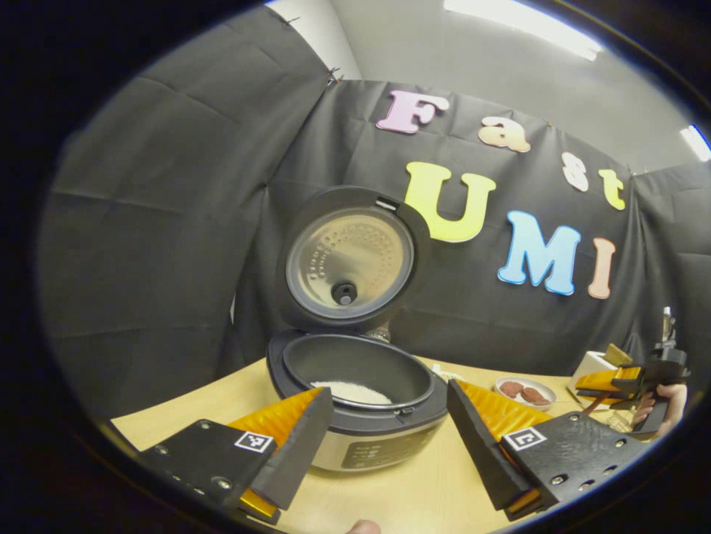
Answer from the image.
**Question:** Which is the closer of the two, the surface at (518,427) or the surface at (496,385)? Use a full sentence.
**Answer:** Weighing the surface at (518,427) against the surface at (496,385) for camera distance, the nearer is the surface at (518,427).

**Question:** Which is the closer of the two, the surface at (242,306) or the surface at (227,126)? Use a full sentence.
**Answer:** Weighing the surface at (242,306) against the surface at (227,126) for camera distance, the nearer is the surface at (227,126).

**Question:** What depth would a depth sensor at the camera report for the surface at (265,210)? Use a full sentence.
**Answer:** The distance between the lens and the surface at (265,210) is 0.893 meters.

